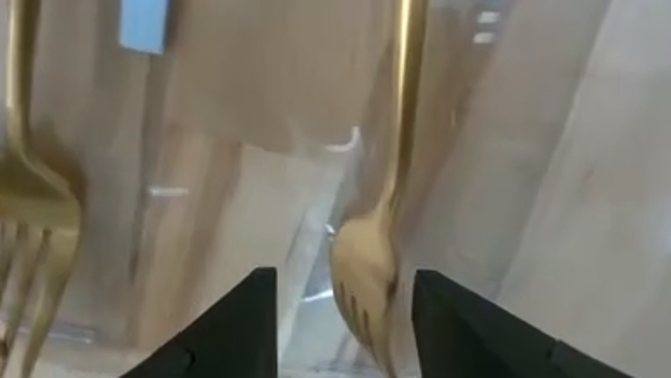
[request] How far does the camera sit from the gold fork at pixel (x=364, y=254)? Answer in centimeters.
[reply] 13.7 cm
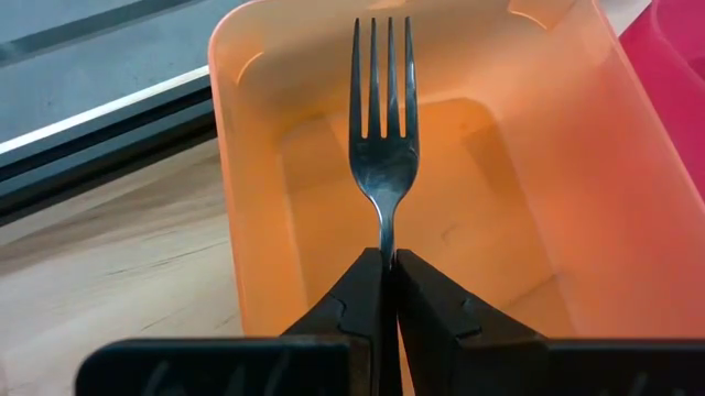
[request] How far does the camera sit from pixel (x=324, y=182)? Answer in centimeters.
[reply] 16.4 cm
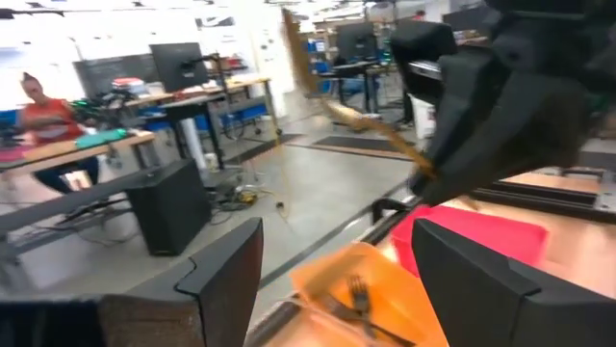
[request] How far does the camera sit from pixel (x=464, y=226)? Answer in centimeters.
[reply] 51.0 cm
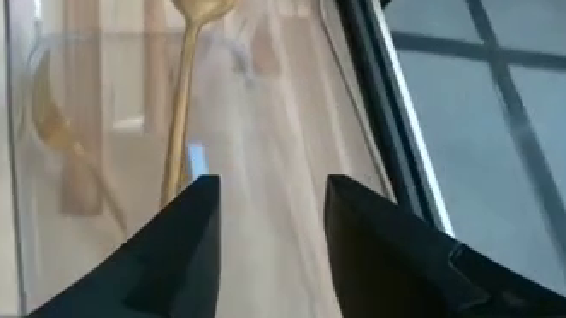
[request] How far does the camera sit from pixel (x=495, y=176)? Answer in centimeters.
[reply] 157.9 cm
